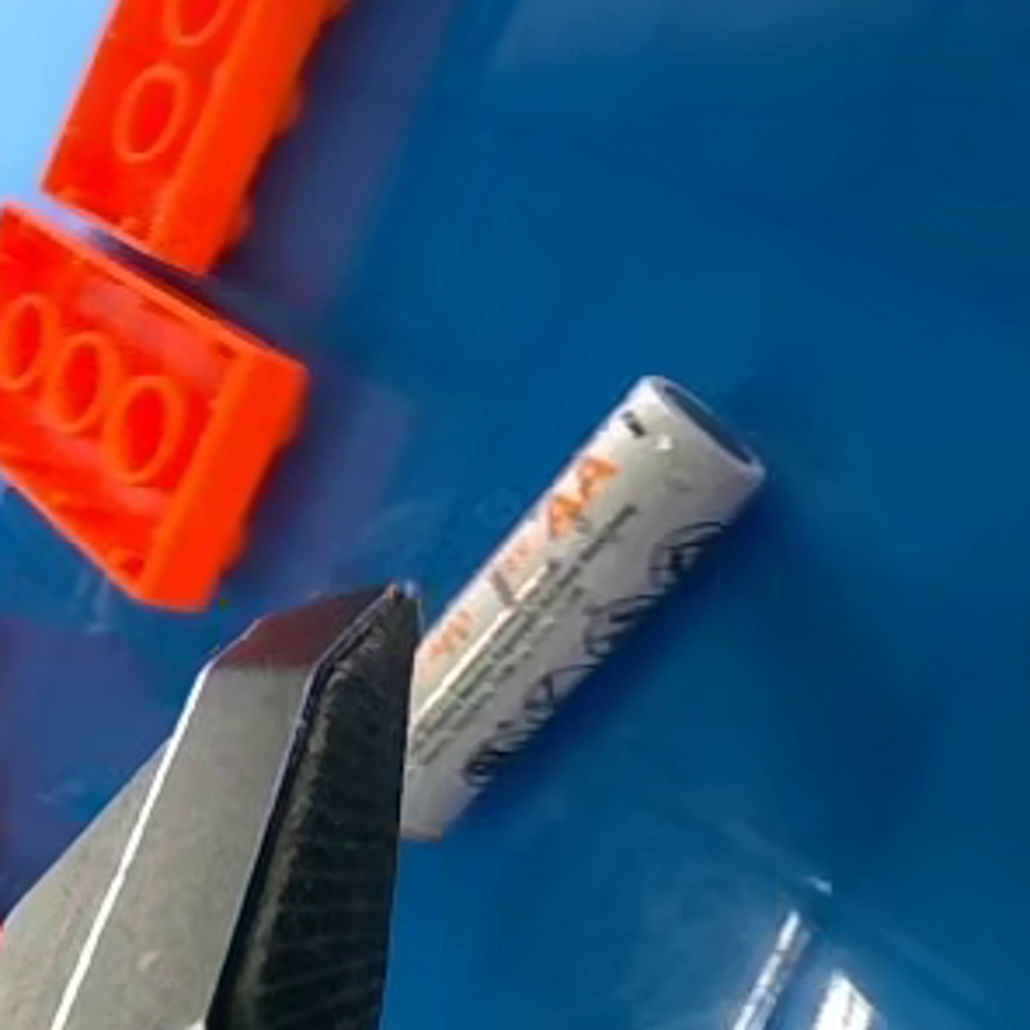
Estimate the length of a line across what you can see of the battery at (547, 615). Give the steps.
Physical size ≈ 1.5 cm
Edge pixels: (487, 560), (600, 664)
Size in the image = √((600 - 487)² + (664 - 560)²) = 154 px
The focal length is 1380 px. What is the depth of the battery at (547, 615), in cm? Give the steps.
Depth = focal length · physical size / size in the image = 1380 · 1.5 / 154 = 13.4 cm
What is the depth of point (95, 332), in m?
0.180
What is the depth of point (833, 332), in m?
0.132
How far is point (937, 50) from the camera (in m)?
0.132
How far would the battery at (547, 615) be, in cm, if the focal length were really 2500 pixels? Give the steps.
Depth = focal length · physical size / size in the image = 2500 · 1.5 / 154 = 24.4 cm
